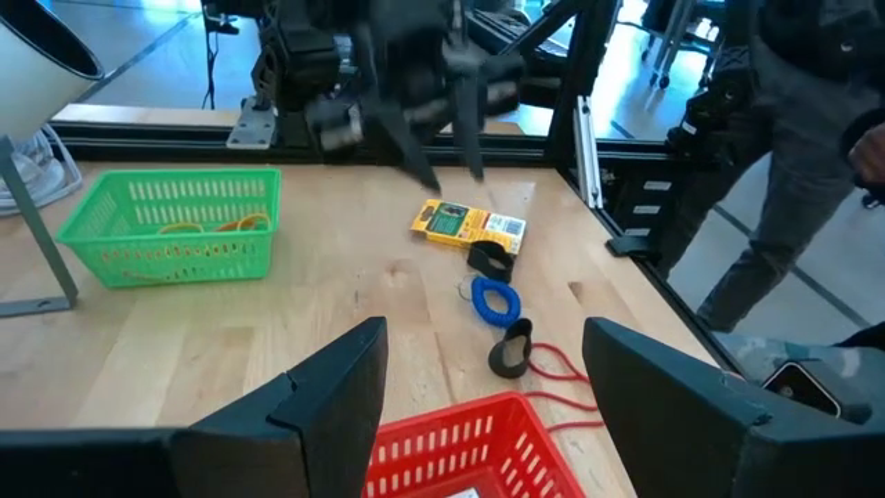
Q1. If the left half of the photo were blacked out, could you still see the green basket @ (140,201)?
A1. no

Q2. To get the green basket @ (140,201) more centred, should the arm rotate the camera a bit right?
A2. no

